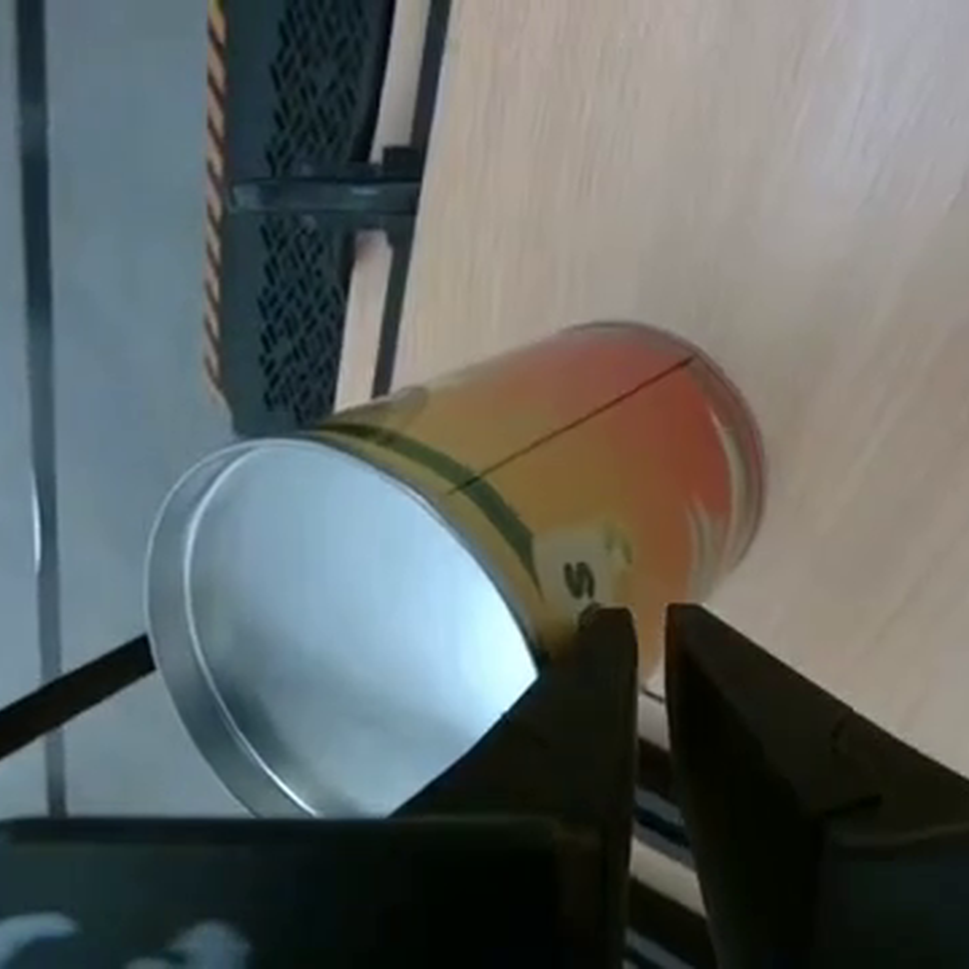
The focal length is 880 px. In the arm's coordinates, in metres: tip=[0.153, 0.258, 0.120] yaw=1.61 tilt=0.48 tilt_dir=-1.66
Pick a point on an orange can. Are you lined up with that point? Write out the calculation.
Orange can: pixel (501, 577)
Where the gripper would land: (799, 480)
Gap right in the picture ~ -0.013 m
Gap up in the picture ~ 0.011 m, after correcting for the viewing angle (in raw pixels, the point is below the landing spot)
Picture right, in the arm's axes = (cos(yaw), sin(yaw)) = (cos(1.61), sin(1.61)) = (-0.039, 0.999)
Picture up, in the arm's axes = (-sin(yaw), cos(yaw)) = (-0.999, -0.039)
Move = gap right * picture right + gap up * picture up = -0.013 * (-0.039, 0.999) + 0.011 * (-0.999, -0.039) = (-0.010, -0.013) m
Goal = tip + move = (0.153, 0.258) + (-0.010, -0.013) = (0.143, 0.245) m
Length of the move = sqrt((-0.010)**2 + (-0.013)**2) = 0.016 m
Lined up (within 0.02 m)? 0.016 < 0.02, so yes
